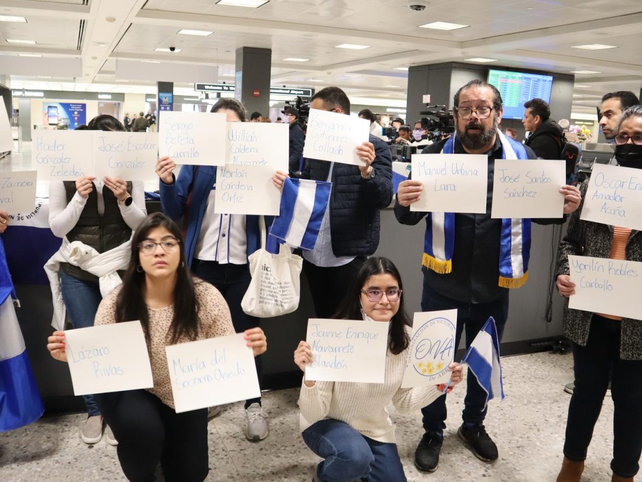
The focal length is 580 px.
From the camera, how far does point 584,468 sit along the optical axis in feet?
8.65

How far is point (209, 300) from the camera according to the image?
7.00 ft

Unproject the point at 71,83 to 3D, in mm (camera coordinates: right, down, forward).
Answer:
(-9754, -6142, 22365)

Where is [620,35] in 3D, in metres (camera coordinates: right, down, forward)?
(4.43, -3.05, 8.79)

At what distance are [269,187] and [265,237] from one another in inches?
10.1

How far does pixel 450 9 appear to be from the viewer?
777 centimetres

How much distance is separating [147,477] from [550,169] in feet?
6.03

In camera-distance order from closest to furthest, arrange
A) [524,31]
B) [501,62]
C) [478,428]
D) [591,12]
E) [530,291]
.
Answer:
[478,428]
[530,291]
[591,12]
[524,31]
[501,62]

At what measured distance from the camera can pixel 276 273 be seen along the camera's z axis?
248 cm

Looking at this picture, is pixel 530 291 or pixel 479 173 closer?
pixel 479 173

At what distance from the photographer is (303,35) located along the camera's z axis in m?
9.87

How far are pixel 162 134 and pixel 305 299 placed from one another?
1329 millimetres

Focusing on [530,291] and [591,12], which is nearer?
[530,291]

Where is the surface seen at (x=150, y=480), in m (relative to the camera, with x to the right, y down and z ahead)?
(-0.59, 0.82, 2.02)

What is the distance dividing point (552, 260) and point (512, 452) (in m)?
1.68

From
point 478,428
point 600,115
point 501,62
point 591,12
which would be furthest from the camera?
point 501,62

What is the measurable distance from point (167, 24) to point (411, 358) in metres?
8.59

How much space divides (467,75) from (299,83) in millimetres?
9612

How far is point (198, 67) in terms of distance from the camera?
14031mm

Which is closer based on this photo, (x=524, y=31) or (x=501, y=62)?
(x=524, y=31)

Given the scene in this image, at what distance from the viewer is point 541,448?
280 centimetres

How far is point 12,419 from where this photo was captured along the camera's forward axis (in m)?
2.29

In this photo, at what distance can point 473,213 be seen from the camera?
2.33 meters
